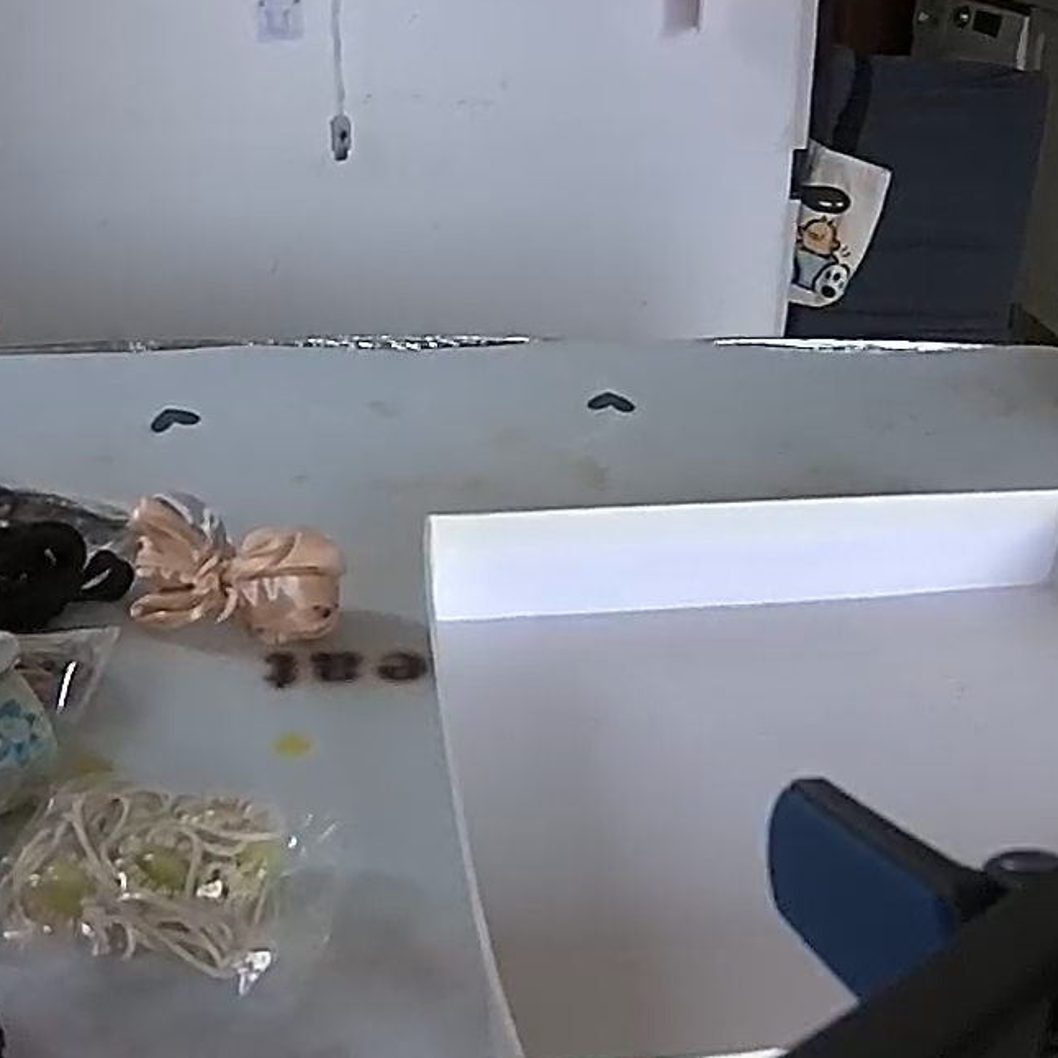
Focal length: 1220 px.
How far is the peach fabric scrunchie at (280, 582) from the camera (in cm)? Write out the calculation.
Physical size ≈ 9.0 cm
Edge pixels: (134, 558), (340, 588)
Size in pixels = sqrt((340 - 134)^2 + (588 - 558)^2) = 208 px
Distance from the camera = focal length * physical size / size in pixels = 1220 * 9.0 / 208 = 52.8 cm
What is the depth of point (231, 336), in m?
1.636
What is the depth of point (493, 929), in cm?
37.1
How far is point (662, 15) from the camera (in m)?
1.439
